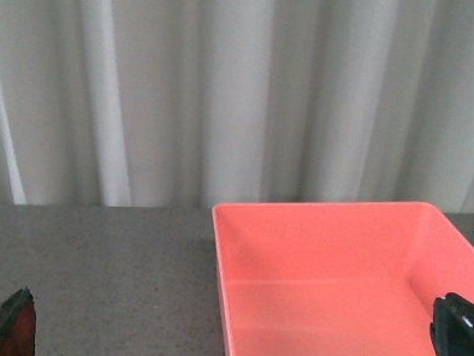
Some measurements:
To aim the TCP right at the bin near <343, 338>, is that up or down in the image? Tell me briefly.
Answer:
It has to go down to point at the bin near <343, 338>.
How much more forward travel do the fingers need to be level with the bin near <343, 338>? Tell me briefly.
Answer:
I'd say 10.5 inches.
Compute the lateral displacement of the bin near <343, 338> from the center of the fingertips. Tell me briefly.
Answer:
From here, 5.8 inches to the right.
